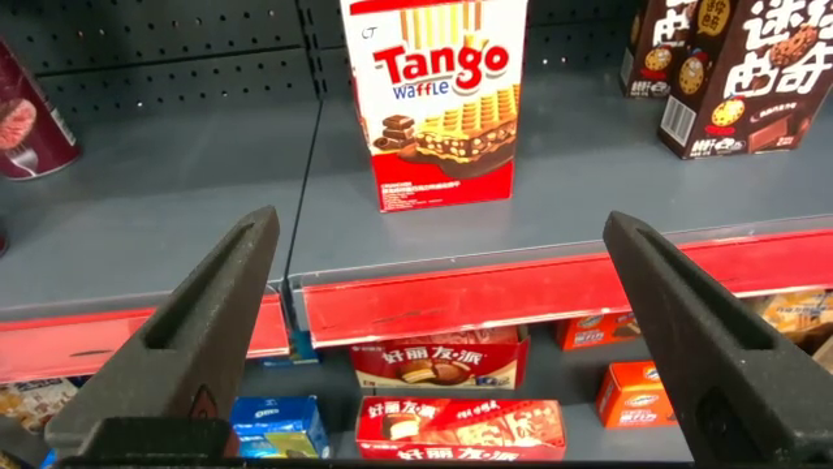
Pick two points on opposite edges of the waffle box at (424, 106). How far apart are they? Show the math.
Real span ≈ 10.6 cm
Opposite edges: (357, 106), (518, 106)
Span in the image = 518 − 357 = 161 px
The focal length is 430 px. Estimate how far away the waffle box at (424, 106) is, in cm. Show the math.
Distance from the camera = focal length × real span / span in the image = 430 × 10.6 / 161 = 28.3 cm
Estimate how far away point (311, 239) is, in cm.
29.4
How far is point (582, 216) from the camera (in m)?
0.291
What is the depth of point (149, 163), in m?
0.398
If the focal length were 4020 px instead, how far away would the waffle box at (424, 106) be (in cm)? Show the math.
Distance from the camera = focal length × real span / span in the image = 4020 × 10.6 / 161 = 264.7 cm
